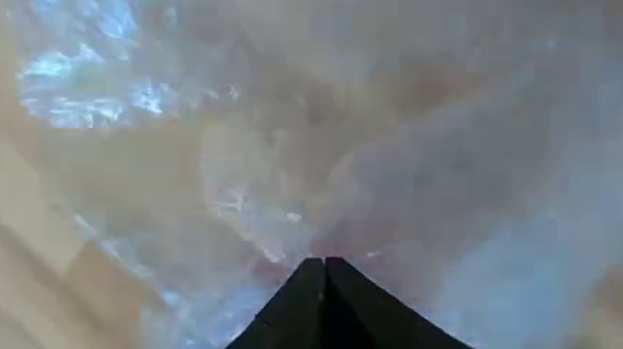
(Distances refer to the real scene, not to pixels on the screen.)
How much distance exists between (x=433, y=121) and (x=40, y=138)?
206mm

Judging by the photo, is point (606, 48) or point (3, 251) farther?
point (3, 251)

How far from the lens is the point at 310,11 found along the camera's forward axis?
22.1 cm

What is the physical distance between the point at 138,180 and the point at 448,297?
168 mm

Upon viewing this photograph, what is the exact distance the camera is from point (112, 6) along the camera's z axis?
232mm

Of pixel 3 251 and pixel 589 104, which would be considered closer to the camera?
pixel 589 104

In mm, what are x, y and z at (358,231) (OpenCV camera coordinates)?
(23, 28, 224)

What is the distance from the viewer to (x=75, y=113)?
23.8 cm

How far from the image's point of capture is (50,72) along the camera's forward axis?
239 mm

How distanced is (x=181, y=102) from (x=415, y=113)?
115 millimetres

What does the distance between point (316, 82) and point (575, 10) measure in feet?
0.380

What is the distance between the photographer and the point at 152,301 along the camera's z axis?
0.240 m

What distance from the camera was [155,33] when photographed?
0.756ft

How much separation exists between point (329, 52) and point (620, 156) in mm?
138

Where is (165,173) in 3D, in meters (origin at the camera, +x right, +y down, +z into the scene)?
(-0.076, 0.000, 0.234)

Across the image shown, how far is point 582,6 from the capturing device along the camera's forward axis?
0.207m

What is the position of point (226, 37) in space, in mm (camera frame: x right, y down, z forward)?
(-42, -67, 226)

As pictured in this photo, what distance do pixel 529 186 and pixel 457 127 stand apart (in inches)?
1.66

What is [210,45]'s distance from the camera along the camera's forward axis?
227mm

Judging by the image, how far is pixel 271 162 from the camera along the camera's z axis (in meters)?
0.228
